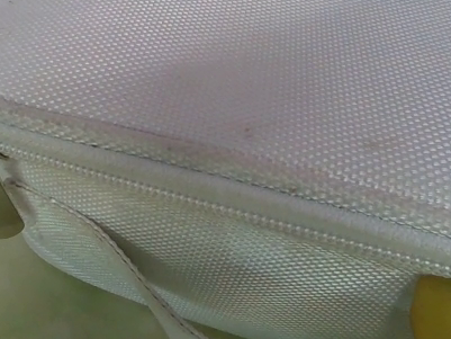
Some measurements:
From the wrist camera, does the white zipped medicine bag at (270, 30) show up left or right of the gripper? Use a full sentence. To bring the tool in line with the white zipped medicine bag at (270, 30), nudge it right.
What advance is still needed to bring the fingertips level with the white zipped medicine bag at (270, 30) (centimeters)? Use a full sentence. In the pointing direction, the distance still to close between the jaws and the white zipped medicine bag at (270, 30) is 5 cm.
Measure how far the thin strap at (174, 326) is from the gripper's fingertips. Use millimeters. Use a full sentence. The thin strap at (174, 326) lies roughly 35 mm from the fingertips.
